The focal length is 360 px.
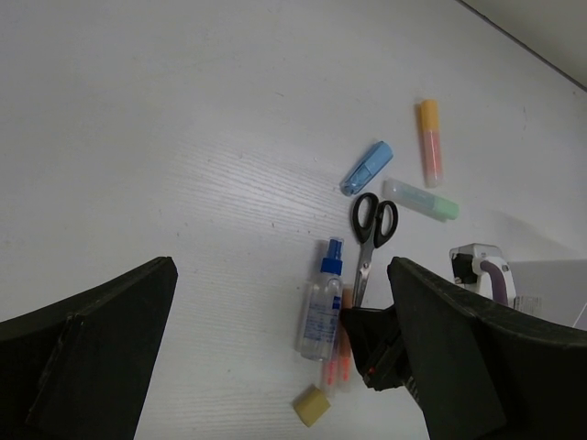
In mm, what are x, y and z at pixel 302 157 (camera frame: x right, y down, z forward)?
(7, -77, 406)

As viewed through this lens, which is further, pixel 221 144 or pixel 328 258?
pixel 328 258

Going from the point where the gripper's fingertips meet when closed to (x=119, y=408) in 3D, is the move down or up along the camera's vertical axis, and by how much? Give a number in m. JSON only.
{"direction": "down", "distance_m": 0.037}

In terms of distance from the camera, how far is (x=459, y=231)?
0.509 m

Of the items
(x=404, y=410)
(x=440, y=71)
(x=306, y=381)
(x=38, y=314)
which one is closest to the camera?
(x=38, y=314)

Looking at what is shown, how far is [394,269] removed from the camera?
0.146m

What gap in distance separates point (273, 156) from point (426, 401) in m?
0.316

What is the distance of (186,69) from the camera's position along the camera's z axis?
0.357 metres

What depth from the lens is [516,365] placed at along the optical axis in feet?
0.214

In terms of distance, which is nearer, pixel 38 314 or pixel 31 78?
pixel 38 314

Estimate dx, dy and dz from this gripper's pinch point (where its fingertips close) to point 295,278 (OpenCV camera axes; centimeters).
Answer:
(0.5, 4.1, 23.9)

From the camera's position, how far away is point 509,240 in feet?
1.824

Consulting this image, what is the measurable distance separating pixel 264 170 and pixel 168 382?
226mm

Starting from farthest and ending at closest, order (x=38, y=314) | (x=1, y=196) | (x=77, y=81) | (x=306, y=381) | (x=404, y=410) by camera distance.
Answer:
1. (x=404, y=410)
2. (x=306, y=381)
3. (x=77, y=81)
4. (x=1, y=196)
5. (x=38, y=314)

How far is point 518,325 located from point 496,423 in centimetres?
2.1

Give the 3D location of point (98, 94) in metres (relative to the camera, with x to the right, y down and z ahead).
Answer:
(-0.178, -0.117, 0.320)

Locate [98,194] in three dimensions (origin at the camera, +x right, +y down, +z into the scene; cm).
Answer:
(-17.3, -2.7, 31.3)

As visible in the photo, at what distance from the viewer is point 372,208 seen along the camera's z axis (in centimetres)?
43.6

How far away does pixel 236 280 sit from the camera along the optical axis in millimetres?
360

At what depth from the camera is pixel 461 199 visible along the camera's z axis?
1.693 ft

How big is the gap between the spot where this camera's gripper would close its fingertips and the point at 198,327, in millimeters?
224

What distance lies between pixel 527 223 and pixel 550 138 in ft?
0.580

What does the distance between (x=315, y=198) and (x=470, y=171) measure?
0.885 feet

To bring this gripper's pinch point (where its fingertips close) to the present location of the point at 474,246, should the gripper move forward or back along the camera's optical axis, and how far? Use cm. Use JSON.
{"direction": "forward", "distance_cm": 12.5}

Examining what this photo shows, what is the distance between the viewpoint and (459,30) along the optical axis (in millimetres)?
549

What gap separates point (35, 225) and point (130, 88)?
0.483 feet

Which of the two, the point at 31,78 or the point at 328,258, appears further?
the point at 328,258
